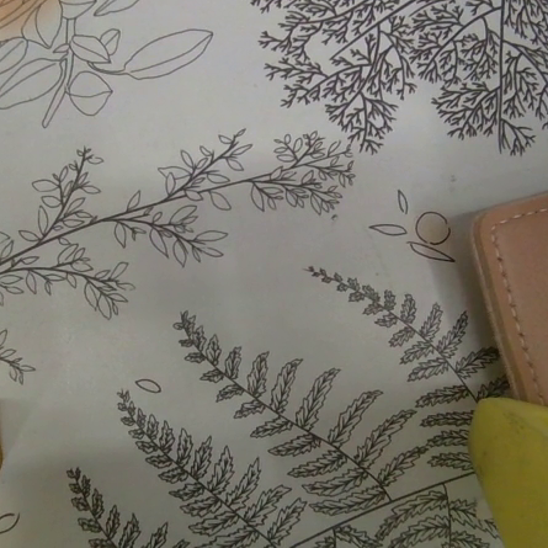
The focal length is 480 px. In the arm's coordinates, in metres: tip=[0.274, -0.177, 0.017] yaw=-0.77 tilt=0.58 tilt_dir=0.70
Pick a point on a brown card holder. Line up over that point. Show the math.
Brown card holder: at (521, 259)
Going straight down, the gripper lands at: (229, 424)
Gap right in the picture: about 0.056 m
Gap up in the picture: about 0.032 m
Picture right, in the arm's axes = (cos(yaw), sin(yaw)) = (cos(-0.77), sin(-0.77)) = (0.718, -0.696)
Picture up, in the arm's axes = (-sin(yaw), cos(yaw)) = (0.696, 0.718)
Move = gap right * picture right + gap up * picture up = 0.056 * (0.718, -0.696) + 0.032 * (0.696, 0.718) = (0.062, -0.016) m
New position = tip + move = (0.274, -0.177) + (0.062, -0.016) = (0.336, -0.193) m
Distance to move = sqrt(0.062^2 + (-0.016)^2) = 0.064 m
Lined up before moving (within 0.02 m)? 0.064 >= 0.02, so no
